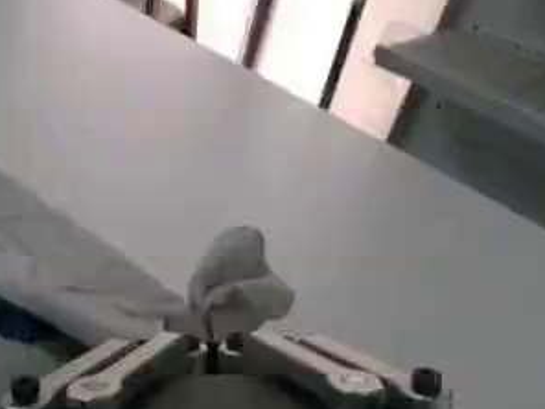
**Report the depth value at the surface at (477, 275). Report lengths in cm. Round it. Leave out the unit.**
48

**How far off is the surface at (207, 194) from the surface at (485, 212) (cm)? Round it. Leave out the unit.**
26

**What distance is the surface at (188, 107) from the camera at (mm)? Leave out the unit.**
593

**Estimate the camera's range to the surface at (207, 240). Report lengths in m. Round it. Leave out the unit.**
0.42

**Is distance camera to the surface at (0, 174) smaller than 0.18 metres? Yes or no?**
No

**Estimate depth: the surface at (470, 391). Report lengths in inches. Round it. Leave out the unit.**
15

